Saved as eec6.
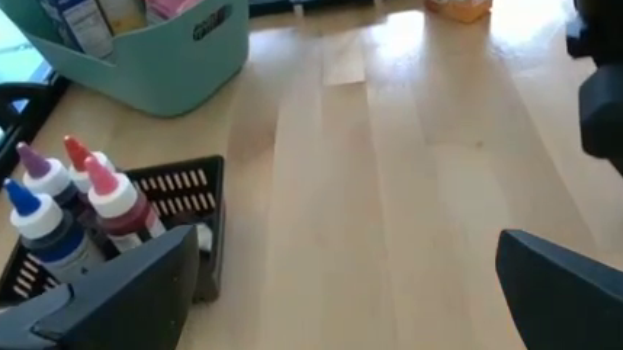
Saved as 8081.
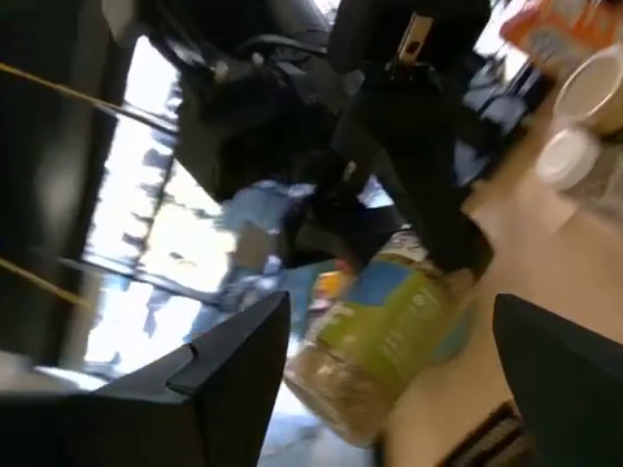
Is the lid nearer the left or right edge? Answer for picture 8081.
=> right
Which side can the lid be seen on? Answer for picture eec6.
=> left
